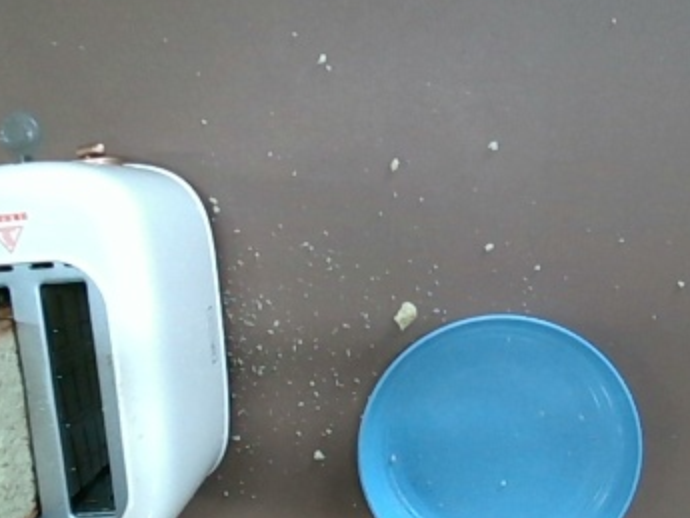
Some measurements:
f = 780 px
### Give me the range from the camera to the toaster seen at (x=71, y=355). Write "absent" for anything that's not in the picture.
around 43.3 centimetres

